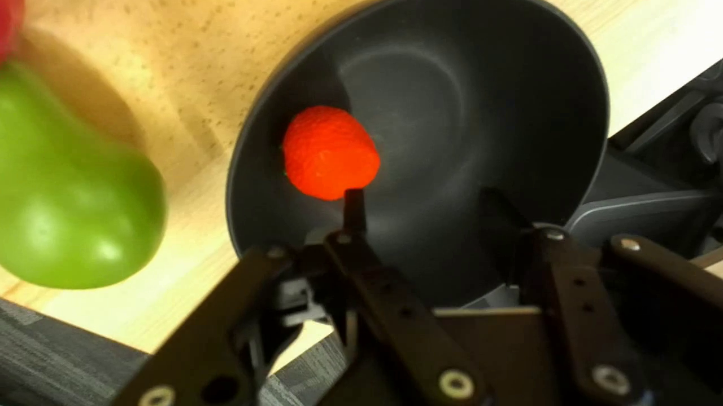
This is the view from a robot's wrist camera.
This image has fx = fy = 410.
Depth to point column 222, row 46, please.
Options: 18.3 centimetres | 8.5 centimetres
18.3 centimetres
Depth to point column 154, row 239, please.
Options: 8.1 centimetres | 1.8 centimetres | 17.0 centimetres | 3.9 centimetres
17.0 centimetres
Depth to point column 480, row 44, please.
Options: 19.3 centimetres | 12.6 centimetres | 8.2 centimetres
19.3 centimetres
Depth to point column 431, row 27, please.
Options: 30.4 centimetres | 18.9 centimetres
18.9 centimetres
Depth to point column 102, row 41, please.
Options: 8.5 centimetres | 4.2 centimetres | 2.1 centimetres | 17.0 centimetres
17.0 centimetres
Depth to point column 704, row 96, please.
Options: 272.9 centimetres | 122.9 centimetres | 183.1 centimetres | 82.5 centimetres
122.9 centimetres
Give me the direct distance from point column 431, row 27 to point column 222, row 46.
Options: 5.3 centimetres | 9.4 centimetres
9.4 centimetres
